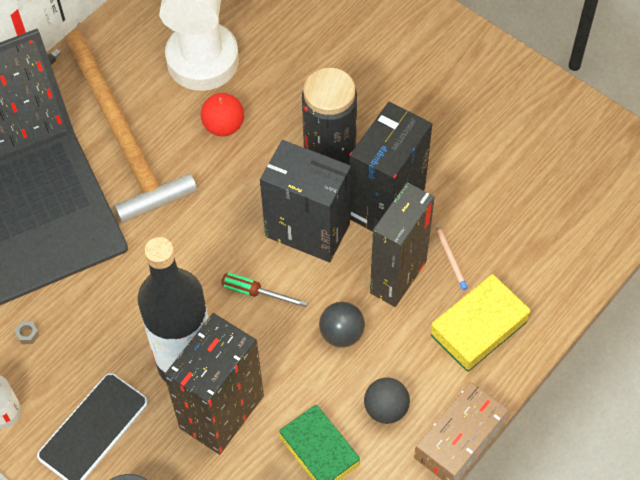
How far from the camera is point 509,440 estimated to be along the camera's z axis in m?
2.622

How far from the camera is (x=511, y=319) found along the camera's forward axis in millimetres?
1688

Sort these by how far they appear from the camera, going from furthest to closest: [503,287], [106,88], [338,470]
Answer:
[106,88], [503,287], [338,470]

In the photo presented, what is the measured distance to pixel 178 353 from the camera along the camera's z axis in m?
1.588

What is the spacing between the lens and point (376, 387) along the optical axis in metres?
1.627

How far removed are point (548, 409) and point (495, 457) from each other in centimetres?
14.9

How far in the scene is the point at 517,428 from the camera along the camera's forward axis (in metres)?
2.634

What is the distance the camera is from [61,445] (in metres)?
1.642

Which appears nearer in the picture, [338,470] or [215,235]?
[338,470]

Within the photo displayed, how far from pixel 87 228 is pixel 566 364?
1.248 m

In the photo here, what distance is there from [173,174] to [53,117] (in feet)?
0.591

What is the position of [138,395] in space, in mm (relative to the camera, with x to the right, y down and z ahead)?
(-227, 195, 1673)

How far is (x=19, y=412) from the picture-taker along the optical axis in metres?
1.666

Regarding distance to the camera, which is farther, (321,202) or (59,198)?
(59,198)

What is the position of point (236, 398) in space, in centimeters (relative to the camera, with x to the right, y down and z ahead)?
(-9.9, 18.7, 157.9)

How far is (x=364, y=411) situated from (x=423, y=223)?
24.7 centimetres

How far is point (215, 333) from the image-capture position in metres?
1.533
